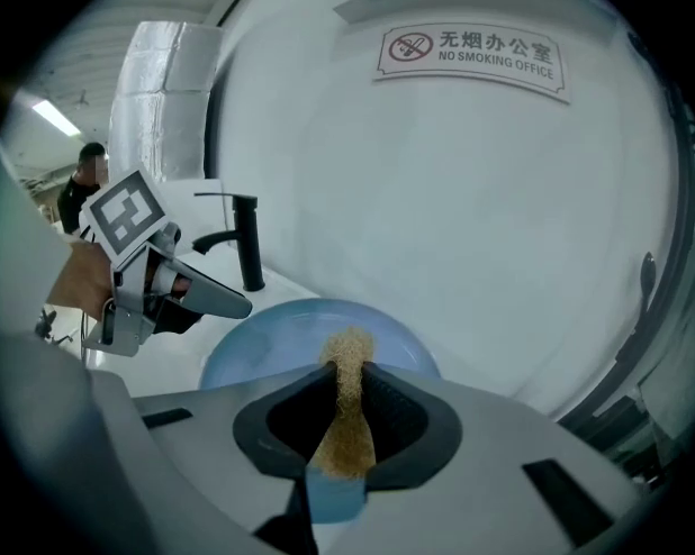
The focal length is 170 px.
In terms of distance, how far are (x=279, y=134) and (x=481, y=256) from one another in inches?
17.18

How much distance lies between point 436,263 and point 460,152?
140 millimetres

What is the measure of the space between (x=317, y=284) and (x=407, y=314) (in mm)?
186

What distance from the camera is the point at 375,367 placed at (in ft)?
0.317

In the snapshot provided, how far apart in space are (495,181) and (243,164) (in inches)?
22.45

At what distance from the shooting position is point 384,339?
0.733ft

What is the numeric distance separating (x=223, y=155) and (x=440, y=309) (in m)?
0.785

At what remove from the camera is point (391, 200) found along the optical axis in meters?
0.216

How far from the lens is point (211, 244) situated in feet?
0.724

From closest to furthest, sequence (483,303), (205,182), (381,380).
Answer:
(381,380) → (483,303) → (205,182)

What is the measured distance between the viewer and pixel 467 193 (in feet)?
0.525

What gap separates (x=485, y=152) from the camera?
5.20 inches

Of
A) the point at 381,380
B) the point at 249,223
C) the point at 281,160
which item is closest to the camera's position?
the point at 381,380

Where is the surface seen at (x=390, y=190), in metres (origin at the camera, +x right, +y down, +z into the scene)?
(0.059, -0.119, 0.213)

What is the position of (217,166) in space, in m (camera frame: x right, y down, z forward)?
(-0.497, -0.425, 0.489)

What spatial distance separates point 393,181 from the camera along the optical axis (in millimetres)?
207

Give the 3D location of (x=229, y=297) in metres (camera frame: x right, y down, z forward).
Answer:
(-0.126, 0.021, 0.161)

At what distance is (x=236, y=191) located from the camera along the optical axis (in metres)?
0.436

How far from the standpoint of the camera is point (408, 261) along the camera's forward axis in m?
0.227

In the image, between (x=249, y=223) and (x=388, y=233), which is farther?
(x=249, y=223)

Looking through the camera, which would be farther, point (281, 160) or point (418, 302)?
point (281, 160)

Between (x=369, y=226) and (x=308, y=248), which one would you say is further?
(x=308, y=248)

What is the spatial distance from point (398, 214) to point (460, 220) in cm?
8.0
